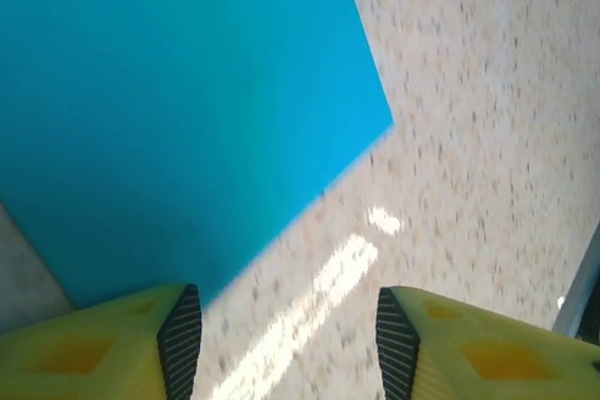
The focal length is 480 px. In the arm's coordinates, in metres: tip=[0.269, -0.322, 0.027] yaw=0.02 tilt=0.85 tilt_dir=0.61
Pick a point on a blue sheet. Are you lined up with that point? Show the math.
Blue sheet: at (126, 21)
Going straight down, the gripper lands at: (233, 283)
Gap right in the image ≈ -0.026 m
Gap up in the image ≈ 0.055 m
Image right, in the arm's axes = (cos(yaw), sin(yaw)) = (cos(0.02), sin(0.02)) = (1.000, 0.020)
Image up, in the arm's axes = (-sin(yaw), cos(yaw)) = (-0.020, 1.000)
Move = gap right × image right + gap up × image up = -0.026 × (1.000, 0.020) + 0.055 × (-0.020, 1.000) = (-0.027, 0.054) m
Target = tip + move = (0.269, -0.322) + (-0.027, 0.054) = (0.242, -0.268) m
Length of the move = √((-0.027)² + 0.054²) = 0.060 m
Lined up (within 0.02 m)? 0.060 ≥ 0.02, so no
